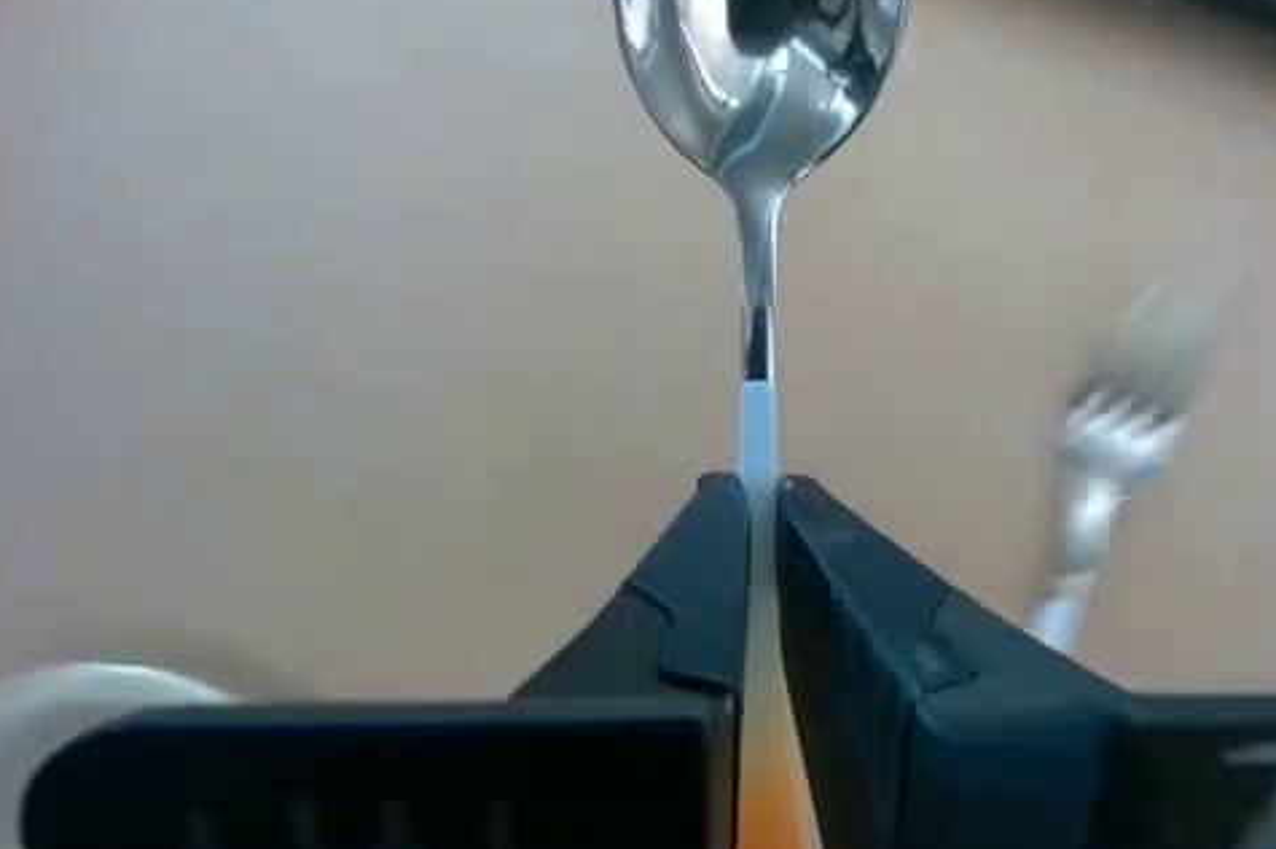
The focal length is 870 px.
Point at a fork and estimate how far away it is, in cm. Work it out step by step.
Position in the image: (1145, 377)
Opposite edges: (1050, 567), (1190, 288)
Size in the image = √((1190 − 1050)² + (567 − 288)²) = 312 px
Actual size ≈ 9.8 cm
Depth = focal length × actual size / size in the image = 870 × 9.8 / 312 = 27.3 cm
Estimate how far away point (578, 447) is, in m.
0.264
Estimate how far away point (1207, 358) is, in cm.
26.6
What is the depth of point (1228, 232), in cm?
27.0
